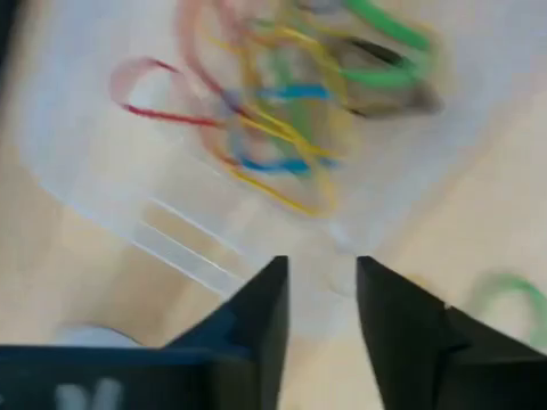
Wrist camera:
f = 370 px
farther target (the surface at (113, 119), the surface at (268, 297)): the surface at (113, 119)
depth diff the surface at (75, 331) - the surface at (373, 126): 7.1 centimetres
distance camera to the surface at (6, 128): 21.5 centimetres
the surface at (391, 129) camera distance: 19.1 centimetres
